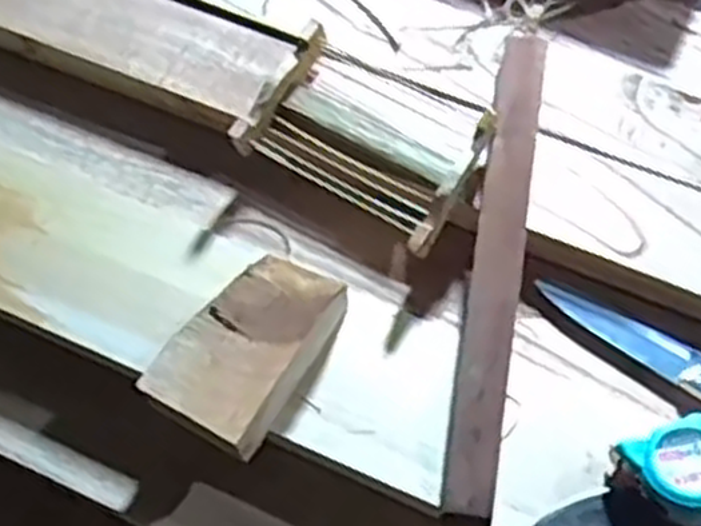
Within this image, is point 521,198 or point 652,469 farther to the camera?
point 521,198

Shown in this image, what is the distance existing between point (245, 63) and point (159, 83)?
0.202ft

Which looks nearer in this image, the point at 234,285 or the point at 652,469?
the point at 652,469

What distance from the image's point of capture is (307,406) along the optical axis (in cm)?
60.0

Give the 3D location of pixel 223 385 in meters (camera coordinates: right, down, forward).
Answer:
(-0.073, 0.070, 0.568)

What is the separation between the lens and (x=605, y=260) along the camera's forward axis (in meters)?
0.605

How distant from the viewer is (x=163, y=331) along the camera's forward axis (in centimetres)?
62.3

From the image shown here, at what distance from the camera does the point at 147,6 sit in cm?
71.2

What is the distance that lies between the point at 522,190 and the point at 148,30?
29.3 cm

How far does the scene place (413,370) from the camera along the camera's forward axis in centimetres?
60.6

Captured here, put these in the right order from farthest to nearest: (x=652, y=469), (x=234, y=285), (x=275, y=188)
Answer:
(x=275, y=188) > (x=234, y=285) > (x=652, y=469)

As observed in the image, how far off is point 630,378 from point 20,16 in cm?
49.5

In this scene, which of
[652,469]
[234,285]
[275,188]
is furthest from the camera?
[275,188]

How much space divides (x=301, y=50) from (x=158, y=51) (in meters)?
0.112

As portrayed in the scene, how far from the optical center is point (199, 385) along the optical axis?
56.7 cm

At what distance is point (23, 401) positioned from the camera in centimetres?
65.3

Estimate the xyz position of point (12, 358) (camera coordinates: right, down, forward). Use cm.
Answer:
(-22.8, 6.4, 67.0)

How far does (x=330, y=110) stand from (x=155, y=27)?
154 millimetres

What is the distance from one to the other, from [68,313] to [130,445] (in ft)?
0.308

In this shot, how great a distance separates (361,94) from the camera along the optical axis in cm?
65.3

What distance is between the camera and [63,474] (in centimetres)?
63.1

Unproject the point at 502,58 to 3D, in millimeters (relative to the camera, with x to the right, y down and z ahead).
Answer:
(103, -139, 661)

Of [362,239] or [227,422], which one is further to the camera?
[362,239]
